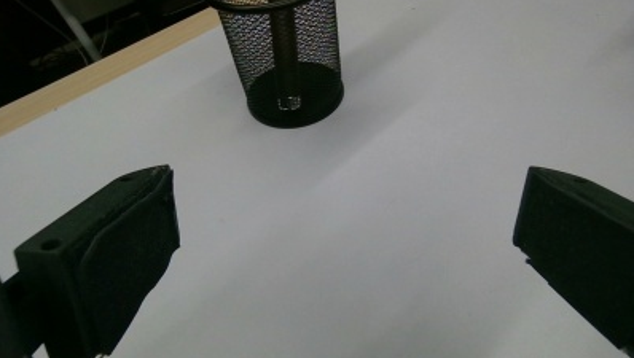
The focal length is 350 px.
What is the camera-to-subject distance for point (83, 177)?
10.53 inches

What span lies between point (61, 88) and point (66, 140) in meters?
0.136

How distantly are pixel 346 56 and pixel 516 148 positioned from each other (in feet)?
0.562

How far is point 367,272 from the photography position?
19.3 cm

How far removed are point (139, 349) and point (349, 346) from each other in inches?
4.35

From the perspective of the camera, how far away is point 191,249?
0.216m

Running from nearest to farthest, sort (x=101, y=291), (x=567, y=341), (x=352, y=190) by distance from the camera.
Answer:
1. (x=101, y=291)
2. (x=567, y=341)
3. (x=352, y=190)

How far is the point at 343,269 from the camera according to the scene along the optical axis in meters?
0.196

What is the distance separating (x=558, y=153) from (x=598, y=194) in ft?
0.607

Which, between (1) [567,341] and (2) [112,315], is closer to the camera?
(2) [112,315]

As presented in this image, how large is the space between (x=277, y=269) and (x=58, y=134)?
24.8 cm

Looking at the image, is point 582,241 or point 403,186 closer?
point 582,241

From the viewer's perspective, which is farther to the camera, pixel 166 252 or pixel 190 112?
pixel 190 112

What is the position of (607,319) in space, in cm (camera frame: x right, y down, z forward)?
(5.9, 2.8, 6.8)

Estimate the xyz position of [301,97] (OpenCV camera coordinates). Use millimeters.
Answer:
(-11, -60, 255)

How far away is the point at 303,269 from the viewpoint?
19.9cm

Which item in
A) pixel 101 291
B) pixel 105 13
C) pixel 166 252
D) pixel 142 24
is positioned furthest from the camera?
pixel 142 24

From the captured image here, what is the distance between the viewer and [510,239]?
0.195 m

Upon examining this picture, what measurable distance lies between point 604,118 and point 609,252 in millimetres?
236

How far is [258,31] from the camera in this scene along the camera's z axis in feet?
0.696

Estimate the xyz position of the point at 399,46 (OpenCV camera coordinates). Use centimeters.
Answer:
(7.8, -12.5, 32.5)

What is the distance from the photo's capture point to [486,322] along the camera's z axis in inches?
6.71

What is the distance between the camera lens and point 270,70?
24.1cm
